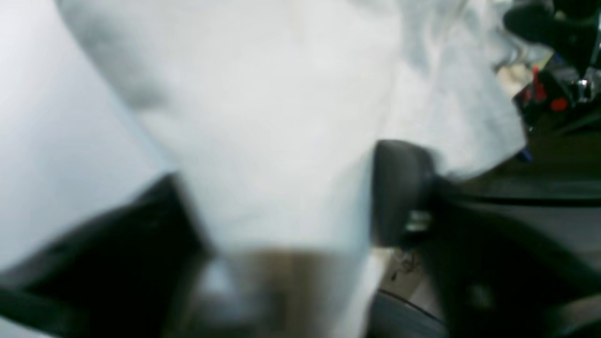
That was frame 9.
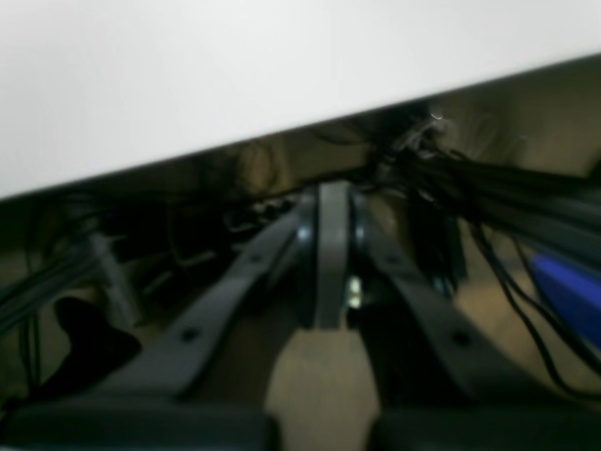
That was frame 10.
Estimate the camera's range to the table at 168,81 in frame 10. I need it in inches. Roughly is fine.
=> 5 inches
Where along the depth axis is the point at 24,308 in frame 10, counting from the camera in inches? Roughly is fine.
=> 27 inches
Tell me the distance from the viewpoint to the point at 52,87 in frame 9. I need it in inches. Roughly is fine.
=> 3 inches
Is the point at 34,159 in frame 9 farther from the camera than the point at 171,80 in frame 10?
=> no
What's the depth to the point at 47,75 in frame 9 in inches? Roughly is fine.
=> 3 inches
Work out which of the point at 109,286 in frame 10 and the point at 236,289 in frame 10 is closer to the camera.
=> the point at 236,289 in frame 10
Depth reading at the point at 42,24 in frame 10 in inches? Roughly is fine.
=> 5 inches
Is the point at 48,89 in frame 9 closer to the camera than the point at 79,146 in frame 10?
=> yes
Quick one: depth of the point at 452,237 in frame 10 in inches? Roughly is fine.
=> 33 inches
